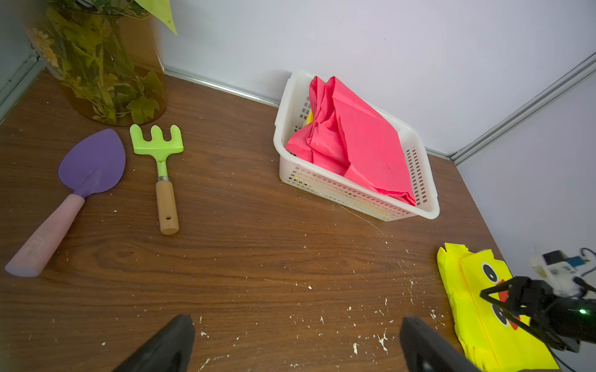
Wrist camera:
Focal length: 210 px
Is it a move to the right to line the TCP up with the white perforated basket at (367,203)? Yes.
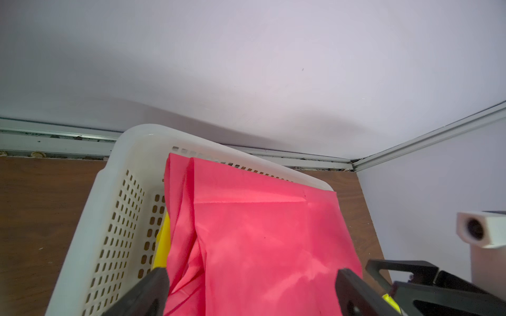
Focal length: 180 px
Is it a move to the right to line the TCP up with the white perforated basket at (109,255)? No.
